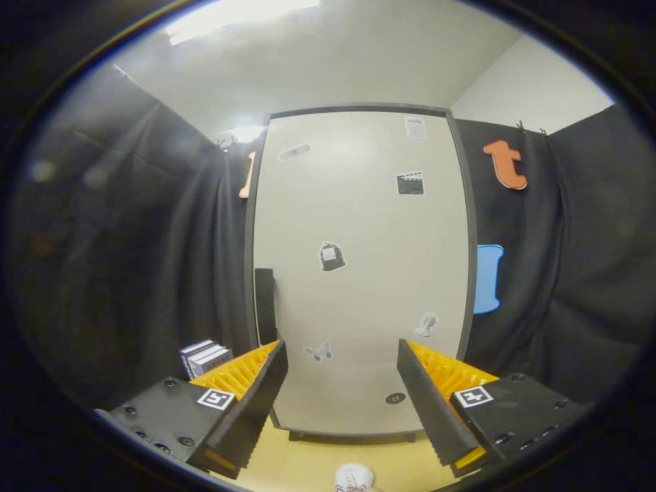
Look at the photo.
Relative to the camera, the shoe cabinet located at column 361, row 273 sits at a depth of 33.2 cm.
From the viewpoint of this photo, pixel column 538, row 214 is 65.6 cm away.
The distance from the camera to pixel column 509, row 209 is 70.8 cm.
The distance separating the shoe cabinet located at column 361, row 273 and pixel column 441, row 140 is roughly 31.1 cm.
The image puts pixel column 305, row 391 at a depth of 32.6 cm.
